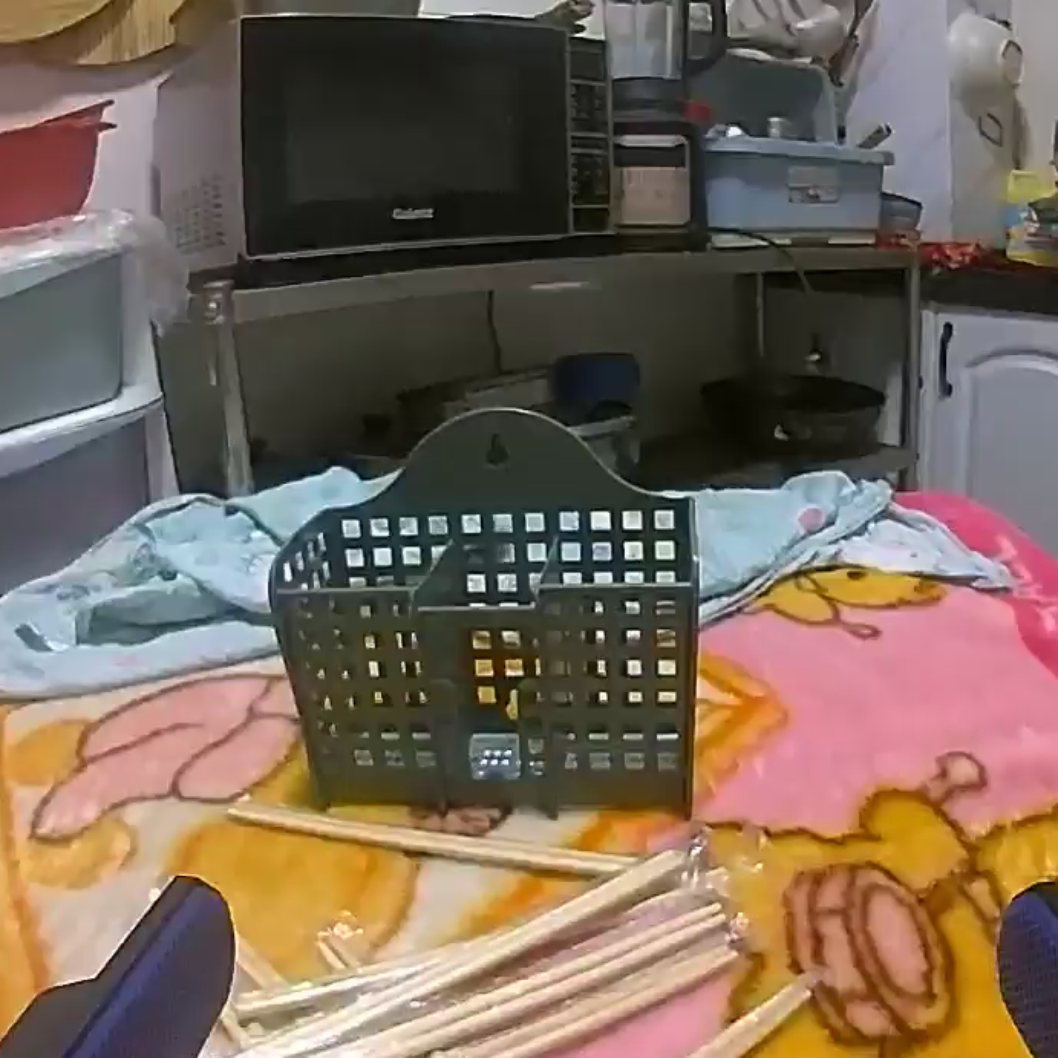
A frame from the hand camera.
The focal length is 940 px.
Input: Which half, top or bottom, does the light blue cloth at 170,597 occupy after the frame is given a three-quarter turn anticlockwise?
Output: top
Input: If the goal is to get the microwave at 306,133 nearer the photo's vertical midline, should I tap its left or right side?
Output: left
